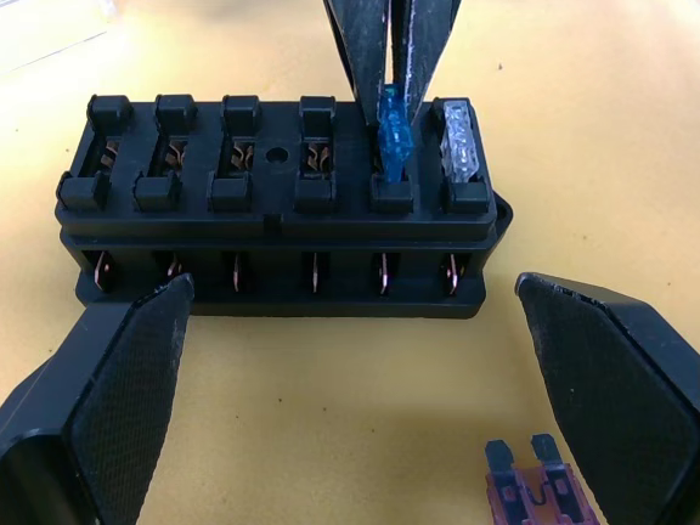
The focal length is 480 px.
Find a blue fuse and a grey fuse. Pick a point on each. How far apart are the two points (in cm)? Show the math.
Blue fuse: pixel (393, 144), depth ≈ 9.1 cm
Grey fuse: pixel (457, 144), depth ≈ 9.4 cm
Offset in the image plane ≈ 1.3 cm
Depth offset = 9.4 - 9.1 = 0.3 cm
Distance = √(offset in the image plane² + depth offset²) = √(1.3² + 0.3²) = 1.3 cm
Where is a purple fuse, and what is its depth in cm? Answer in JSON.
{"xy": [541, 501], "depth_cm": 8.5}
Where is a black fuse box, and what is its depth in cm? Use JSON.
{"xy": [276, 247], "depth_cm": 9.8}
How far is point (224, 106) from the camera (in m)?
0.104
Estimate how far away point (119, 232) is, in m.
0.098
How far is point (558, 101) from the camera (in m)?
0.148
